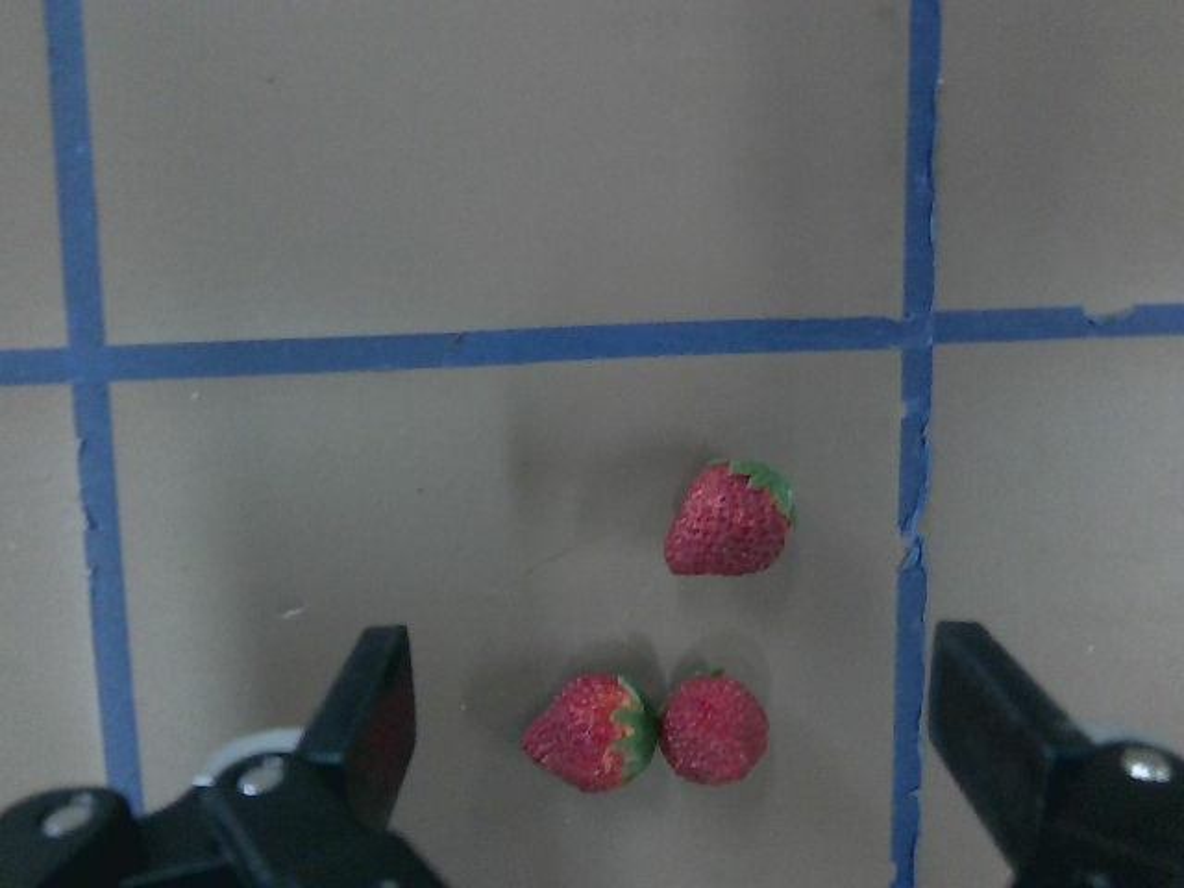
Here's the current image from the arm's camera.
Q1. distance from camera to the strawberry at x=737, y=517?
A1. 23.4 cm

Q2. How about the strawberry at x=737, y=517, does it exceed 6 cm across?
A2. no

